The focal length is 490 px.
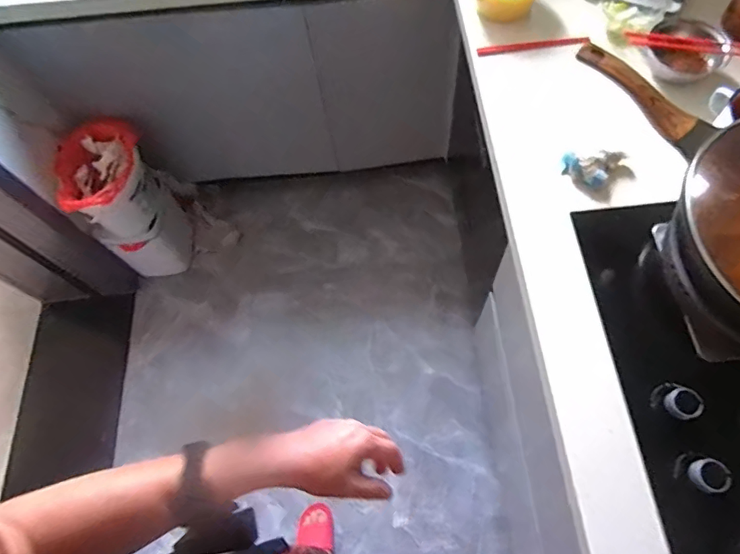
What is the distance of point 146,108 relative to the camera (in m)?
1.457

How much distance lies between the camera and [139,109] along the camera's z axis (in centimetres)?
144.9

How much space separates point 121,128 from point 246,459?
4.363ft

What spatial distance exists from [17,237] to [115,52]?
636 millimetres

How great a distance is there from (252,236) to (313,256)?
0.758ft

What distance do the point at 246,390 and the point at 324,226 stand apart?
0.653m

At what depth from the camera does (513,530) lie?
4.167 ft

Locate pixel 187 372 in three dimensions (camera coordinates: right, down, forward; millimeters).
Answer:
(-593, 311, 1636)

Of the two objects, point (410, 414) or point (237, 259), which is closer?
point (410, 414)

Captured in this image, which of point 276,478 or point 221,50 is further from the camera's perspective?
point 221,50

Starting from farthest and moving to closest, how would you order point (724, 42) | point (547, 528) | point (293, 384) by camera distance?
1. point (293, 384)
2. point (547, 528)
3. point (724, 42)

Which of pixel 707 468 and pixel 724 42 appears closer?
pixel 707 468

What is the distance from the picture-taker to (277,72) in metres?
1.540

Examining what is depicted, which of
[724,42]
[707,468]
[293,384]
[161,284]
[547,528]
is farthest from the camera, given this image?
[161,284]

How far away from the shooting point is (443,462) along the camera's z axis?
1392mm

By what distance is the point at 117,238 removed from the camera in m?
1.523

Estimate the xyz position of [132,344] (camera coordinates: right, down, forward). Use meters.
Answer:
(-0.792, 0.227, 1.691)

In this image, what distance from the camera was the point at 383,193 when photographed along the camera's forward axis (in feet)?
6.244

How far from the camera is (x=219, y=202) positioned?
1752mm

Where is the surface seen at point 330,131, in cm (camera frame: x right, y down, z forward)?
(-13.6, -51.7, 174.5)

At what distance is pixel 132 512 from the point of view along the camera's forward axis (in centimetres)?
41.5

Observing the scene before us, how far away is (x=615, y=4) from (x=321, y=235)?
1.176 meters

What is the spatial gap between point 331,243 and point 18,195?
3.037ft
